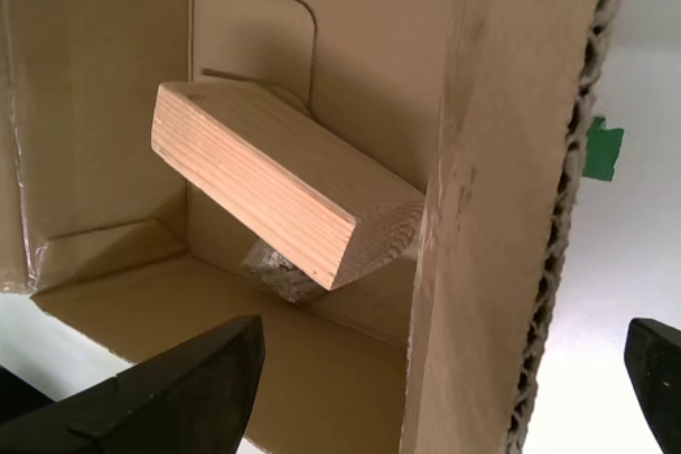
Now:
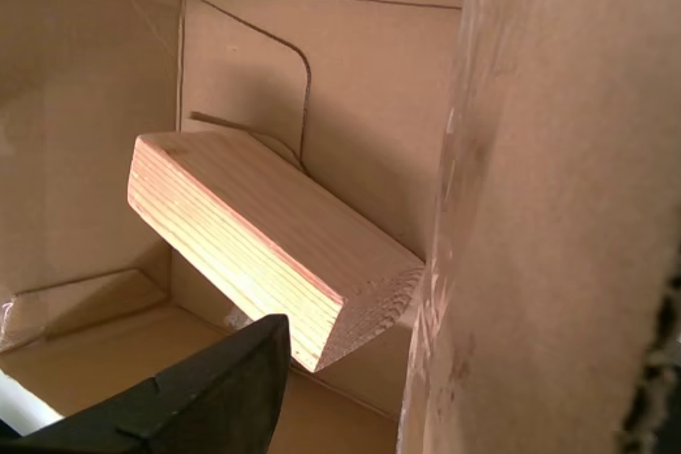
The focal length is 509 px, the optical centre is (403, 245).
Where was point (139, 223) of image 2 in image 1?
[161, 170]
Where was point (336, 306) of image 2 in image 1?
[349, 225]
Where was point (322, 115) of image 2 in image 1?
[328, 64]
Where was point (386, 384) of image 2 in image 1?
[393, 314]
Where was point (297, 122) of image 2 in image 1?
[305, 73]
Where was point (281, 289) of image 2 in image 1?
[299, 215]
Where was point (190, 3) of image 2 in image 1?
out of view
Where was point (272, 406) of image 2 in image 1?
on the gripper
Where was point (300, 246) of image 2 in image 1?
[314, 177]
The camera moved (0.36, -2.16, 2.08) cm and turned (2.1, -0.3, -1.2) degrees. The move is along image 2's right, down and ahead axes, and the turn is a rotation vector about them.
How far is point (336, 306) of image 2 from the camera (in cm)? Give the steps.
Same point in image 1: (349, 225)
Lens distortion: small
Without the rotation = (349, 225) rotated by (-2.1, 0.3, 1.2) degrees = (352, 243)
Disparity in y = 243 - 306 = -63 px
Pixels from centre = 243 - 245 = -2 px
Depth = (focal length · move down - pixels from centre · move ahead) / disparity = (509 · (-2.16) - (-2) · 2.08) / (-63) = (-1099.44 - (-4.16)) / (-63) = -1095.28 / (-63) = 17.4 cm
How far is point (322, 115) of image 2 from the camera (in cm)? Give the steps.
Same point in image 1: (328, 64)
Lens distortion: small
Without the rotation = (328, 64) rotated by (-2.1, 0.3, 1.2) degrees = (335, 83)
Disparity in y = 83 - 115 = -32 px
Pixels from centre = 83 - 245 = -162 px
Depth = (focal length · move down - pixels from centre · move ahead) / disparity = (509 · (-2.16) - (-162) · 2.08) / (-32) = (-1099.44 - (-336.96)) / (-32) = -762.48 / (-32) = 23.8 cm
